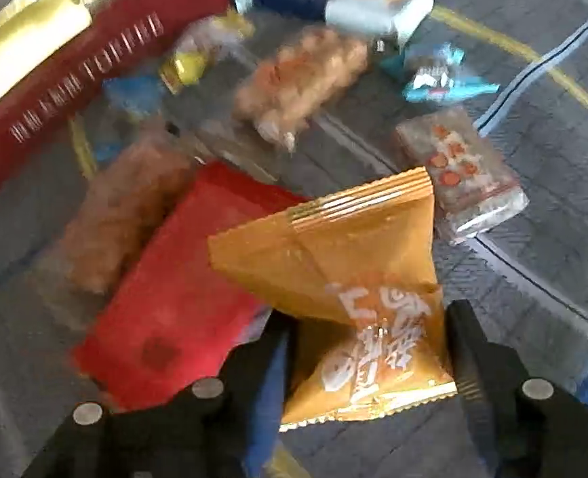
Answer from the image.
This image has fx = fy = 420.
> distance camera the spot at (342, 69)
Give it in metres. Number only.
0.189
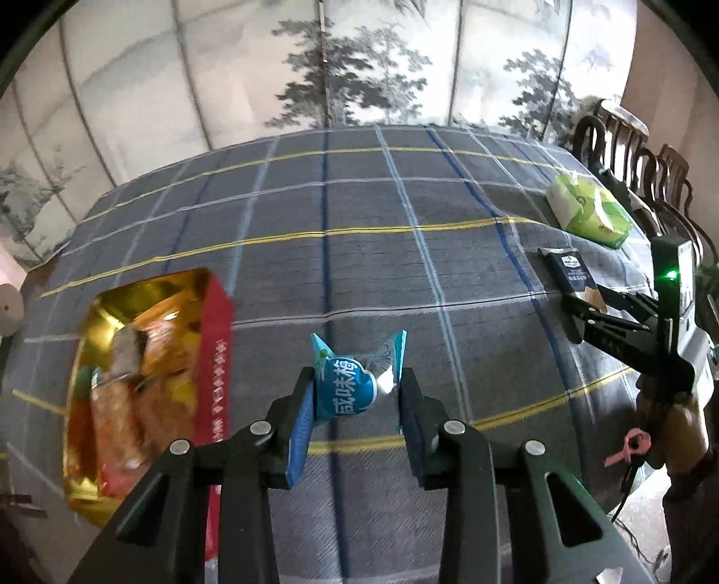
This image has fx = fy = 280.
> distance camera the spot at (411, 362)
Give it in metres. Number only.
0.218
